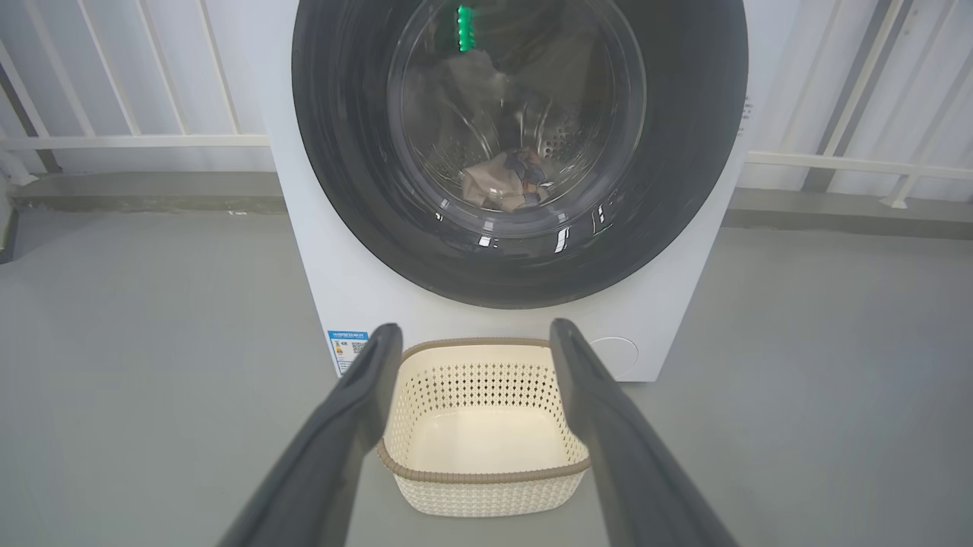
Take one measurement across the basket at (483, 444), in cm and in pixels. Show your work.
Physical size: about 22.7 cm
Opposite edges: (483, 339), (483, 516)
Apparent size = 516 - 339 = 177 px
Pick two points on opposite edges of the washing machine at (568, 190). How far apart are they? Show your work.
Physical size: about 56.0 cm
Opposite edges: (283, 190), (732, 190)
Apparent size = 732 - 283 = 449 px
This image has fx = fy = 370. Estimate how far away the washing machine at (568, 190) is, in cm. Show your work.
Distance from the camera = focal length * physical size / apparent size = 370 * 56.0 / 449 = 46.1 cm
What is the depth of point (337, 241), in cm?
49.1
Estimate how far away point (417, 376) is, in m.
0.56
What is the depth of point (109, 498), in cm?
46.3
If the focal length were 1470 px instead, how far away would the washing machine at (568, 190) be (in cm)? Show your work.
Distance from the camera = focal length * physical size / apparent size = 1470 * 56.0 / 449 = 183.3 cm
